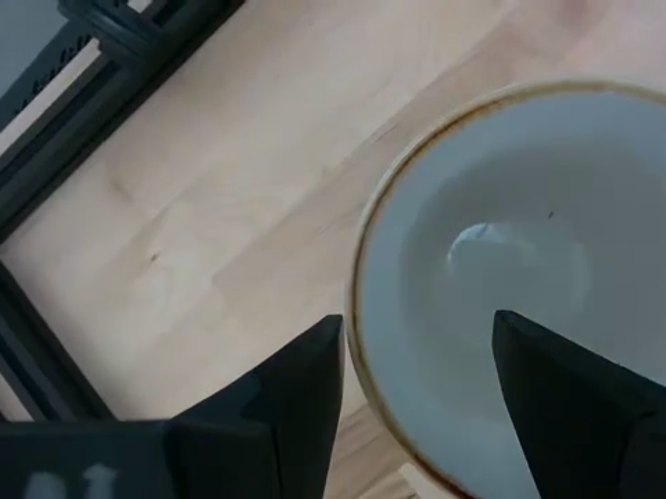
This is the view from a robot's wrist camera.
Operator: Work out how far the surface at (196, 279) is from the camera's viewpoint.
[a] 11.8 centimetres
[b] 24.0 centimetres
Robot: b
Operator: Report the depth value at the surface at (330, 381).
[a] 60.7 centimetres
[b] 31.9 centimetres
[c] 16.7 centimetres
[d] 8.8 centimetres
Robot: d
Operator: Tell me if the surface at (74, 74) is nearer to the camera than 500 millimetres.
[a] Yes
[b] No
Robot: a
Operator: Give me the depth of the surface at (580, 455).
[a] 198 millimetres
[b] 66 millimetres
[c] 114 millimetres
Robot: b
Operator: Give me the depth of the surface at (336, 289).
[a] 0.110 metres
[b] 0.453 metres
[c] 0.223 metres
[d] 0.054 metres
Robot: c
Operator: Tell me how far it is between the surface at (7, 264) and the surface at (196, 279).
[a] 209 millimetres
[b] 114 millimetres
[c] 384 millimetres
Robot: b
